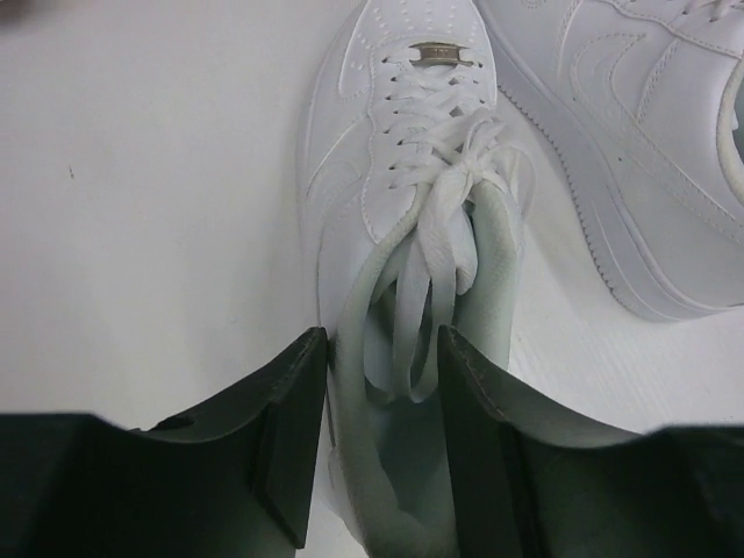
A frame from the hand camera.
remaining stroke from the gripper tips to the shoe near (629,84): 119 mm
the shoe near (629,84) lateral position vs fingertips: right by 112 mm
